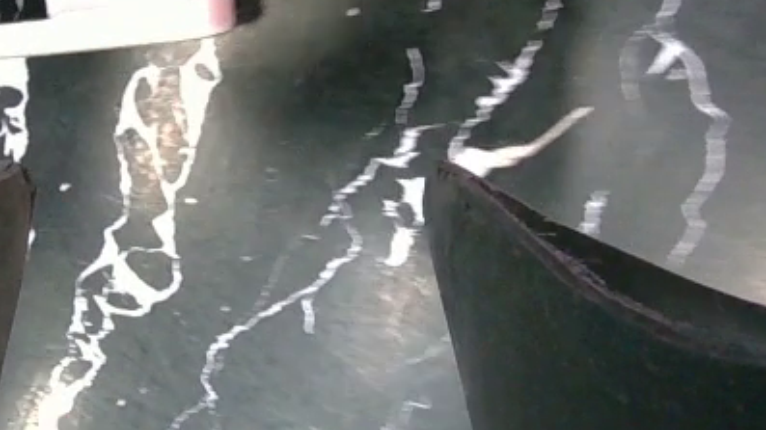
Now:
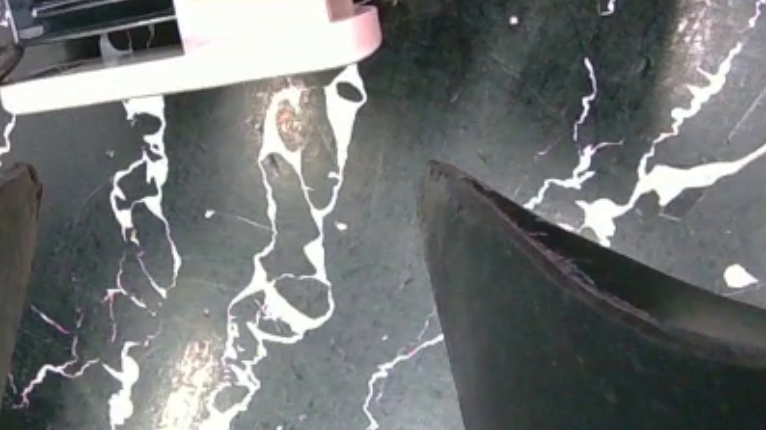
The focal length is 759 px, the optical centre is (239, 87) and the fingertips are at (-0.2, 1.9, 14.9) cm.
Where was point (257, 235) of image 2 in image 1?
[109, 209]
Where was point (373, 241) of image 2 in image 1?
[218, 215]
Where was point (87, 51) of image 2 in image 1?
out of view
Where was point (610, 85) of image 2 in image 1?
[430, 75]
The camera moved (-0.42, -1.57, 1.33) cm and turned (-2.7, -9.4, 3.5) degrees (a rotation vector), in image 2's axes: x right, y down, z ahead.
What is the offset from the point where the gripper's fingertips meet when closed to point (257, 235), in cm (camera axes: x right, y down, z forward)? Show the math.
Match in image 1: (109, 209)
Lens distortion: small
Without the rotation = (109, 209) rotated by (2.7, 9.4, -3.5) degrees = (242, 175)
Disparity in y = 175 - 235 = -60 px
Pixels from centre = 175 - 87 = 88 px
Depth = (focal length × move down - pixels from centre × move ahead) / disparity = (759 × (-1.57) - 88 × 1.33) / (-60) = (-1191.63 - 117.04) / (-60) = -1308.67 / (-60) = 21.8 cm
Right of the camera = (x - centre x) × depth / focal length = (257 - 239) × 21.8 / 759 = 0.5 cm
Down from the camera = (y - centre y) × depth / focal length = (235 - 87) × 21.8 / 759 = 4.3 cm
Offset = (right, down, depth) - fingertips = (0.5, 4.3, 21.8) - (-0.2, 1.9, 14.9) = (0.7, 2.4, 6.9) cm
Between the fingers? no
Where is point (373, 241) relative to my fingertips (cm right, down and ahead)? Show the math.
Match in image 1: (218, 215)
Lens distortion: small
Without the rotation = (218, 215) rotated by (2.7, 9.4, -3.5) degrees = (350, 177)
Disparity in y = 177 - 241 = -64 px
Pixels from centre = 177 - 87 = 90 px
Depth = (focal length × move down - pixels from centre × move ahead) / disparity = (759 × (-1.57) - 90 × 1.33) / (-64) = (-1191.63 - 119.7) / (-64) = -1311.33 / (-64) = 20.5 cm
Right of the camera = (x - centre x) × depth / focal length = (373 - 239) × 20.5 / 759 = 3.6 cm
Down from the camera = (y - centre y) × depth / focal length = (241 - 87) × 20.5 / 759 = 4.2 cm
Offset = (right, down, depth) - fingertips = (3.6, 4.2, 20.5) - (-0.2, 1.9, 14.9) = (3.8, 2.3, 5.6) cm
Between the fingers? no
